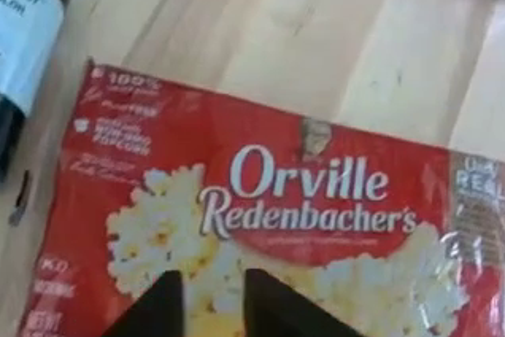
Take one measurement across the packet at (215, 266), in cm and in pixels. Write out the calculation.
Actual size ≈ 15.2 cm
Endpoints: (47, 225), (502, 336)
Size in the image = √((502 - 47)² + (336 - 225)²) = 468 px
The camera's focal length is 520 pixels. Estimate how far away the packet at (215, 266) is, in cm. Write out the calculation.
Depth = focal length × actual size / size in the image = 520 × 15.2 / 468 = 16.9 cm
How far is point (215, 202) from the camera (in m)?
0.163
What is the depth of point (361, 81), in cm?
20.0
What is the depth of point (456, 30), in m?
0.214
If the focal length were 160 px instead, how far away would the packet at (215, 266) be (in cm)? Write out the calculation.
Depth = focal length × actual size / size in the image = 160 × 15.2 / 468 = 5.2 cm
